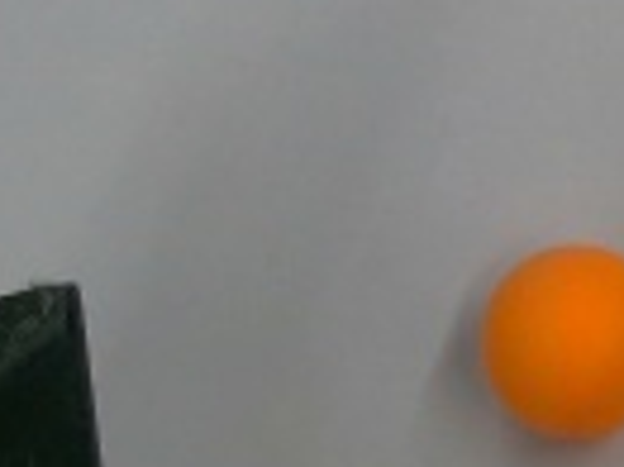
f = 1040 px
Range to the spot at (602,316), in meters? 0.201m
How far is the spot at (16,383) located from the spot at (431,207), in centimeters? 19.2cm
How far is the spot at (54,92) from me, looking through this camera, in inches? 12.4in
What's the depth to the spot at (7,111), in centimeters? 31.7cm
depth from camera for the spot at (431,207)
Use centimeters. 26.4cm
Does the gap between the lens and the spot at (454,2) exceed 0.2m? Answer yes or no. yes
